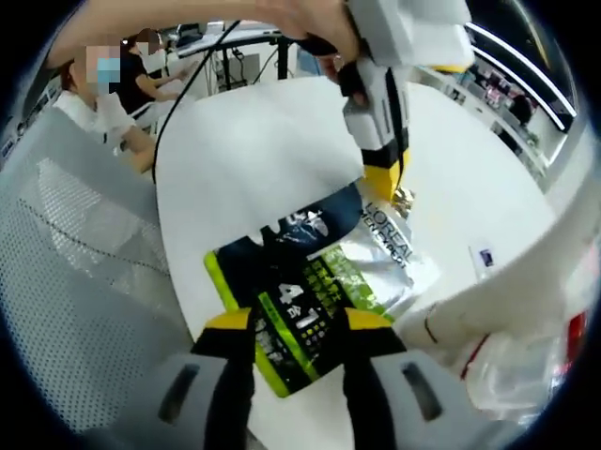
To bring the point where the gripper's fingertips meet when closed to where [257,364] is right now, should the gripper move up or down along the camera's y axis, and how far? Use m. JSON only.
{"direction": "down", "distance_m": 0.035}

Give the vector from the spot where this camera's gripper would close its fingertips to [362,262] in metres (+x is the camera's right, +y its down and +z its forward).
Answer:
(0.037, -0.026, 0.013)

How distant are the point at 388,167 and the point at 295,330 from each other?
0.451 feet

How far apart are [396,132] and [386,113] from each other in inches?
1.44

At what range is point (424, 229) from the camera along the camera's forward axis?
16.7cm

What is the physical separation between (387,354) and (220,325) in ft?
0.25

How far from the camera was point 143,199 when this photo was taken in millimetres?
172

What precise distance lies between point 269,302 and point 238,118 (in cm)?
26.2

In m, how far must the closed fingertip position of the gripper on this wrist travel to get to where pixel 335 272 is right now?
0.03

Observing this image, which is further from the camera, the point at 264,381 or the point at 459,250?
the point at 459,250

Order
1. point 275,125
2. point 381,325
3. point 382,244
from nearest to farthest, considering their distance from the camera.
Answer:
point 381,325
point 382,244
point 275,125

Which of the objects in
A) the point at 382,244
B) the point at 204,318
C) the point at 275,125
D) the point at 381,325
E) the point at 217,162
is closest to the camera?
the point at 381,325

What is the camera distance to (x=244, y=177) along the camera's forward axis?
189mm

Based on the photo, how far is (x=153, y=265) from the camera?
0.14 meters

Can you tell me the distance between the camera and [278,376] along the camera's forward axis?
98 millimetres

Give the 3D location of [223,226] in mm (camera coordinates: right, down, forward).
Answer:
(-64, 2, 158)

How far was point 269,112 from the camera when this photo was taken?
270 millimetres

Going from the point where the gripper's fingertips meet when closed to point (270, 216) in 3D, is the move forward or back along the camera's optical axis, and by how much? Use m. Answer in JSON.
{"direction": "forward", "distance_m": 0.038}

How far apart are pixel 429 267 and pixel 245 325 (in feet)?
0.50

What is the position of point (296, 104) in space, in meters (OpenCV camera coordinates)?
(-0.005, -0.203, 0.291)

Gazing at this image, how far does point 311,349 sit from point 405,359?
0.07 metres

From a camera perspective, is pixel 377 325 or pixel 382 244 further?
pixel 382 244

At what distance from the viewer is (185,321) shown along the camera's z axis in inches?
4.50

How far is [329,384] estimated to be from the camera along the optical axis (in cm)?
9.6

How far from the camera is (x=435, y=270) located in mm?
143

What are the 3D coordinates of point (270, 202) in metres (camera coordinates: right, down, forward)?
(-0.025, -0.019, 0.174)

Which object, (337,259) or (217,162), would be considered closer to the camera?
(337,259)
